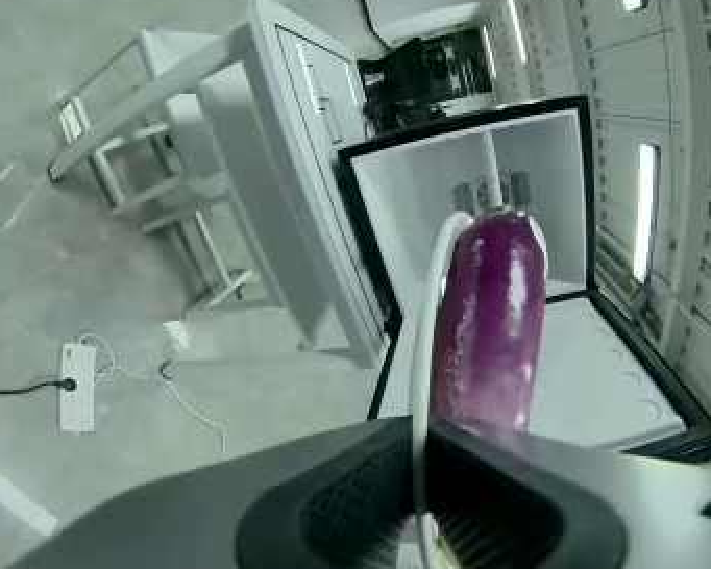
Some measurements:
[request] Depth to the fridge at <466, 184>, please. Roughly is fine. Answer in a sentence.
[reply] I'd estimate 0.69m.
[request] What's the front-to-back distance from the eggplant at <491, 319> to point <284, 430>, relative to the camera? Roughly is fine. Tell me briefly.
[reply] Around 1.35m deeper.
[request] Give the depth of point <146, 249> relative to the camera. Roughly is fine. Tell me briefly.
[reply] Maybe 0.98m.
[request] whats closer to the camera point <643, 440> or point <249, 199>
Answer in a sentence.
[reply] The nearer one is point <643, 440>.
